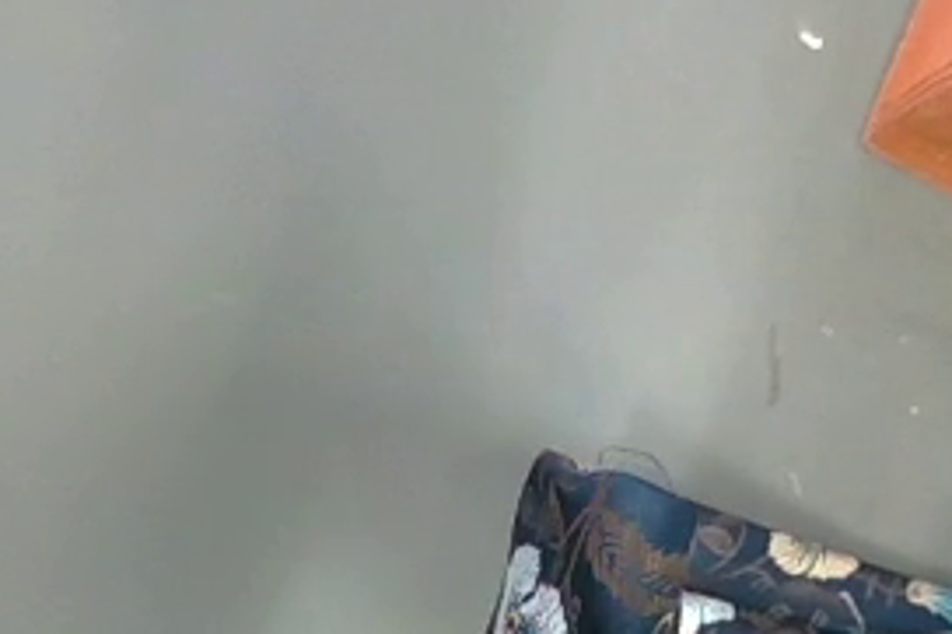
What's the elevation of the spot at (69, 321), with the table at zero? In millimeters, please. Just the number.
0

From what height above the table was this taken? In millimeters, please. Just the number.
236

